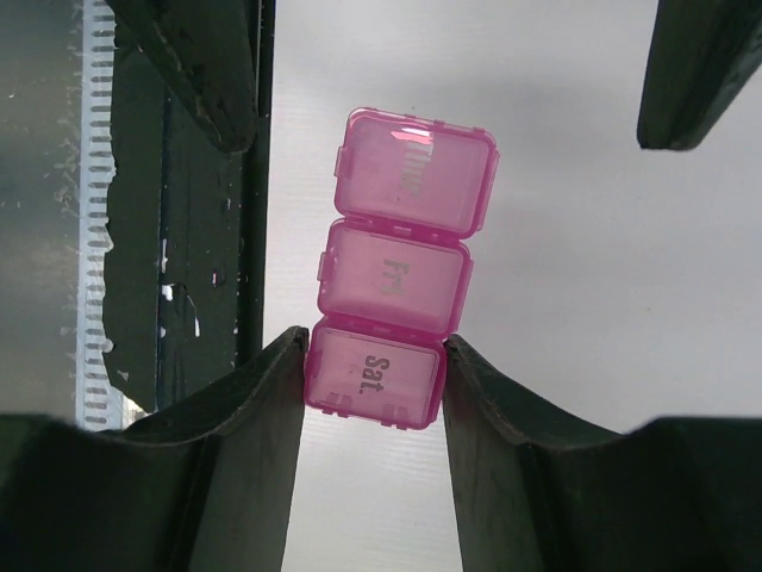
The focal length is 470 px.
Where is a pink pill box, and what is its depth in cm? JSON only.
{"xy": [413, 175], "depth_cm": 11.9}
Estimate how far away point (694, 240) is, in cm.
29.1
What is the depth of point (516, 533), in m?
0.067
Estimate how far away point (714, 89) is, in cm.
7.9
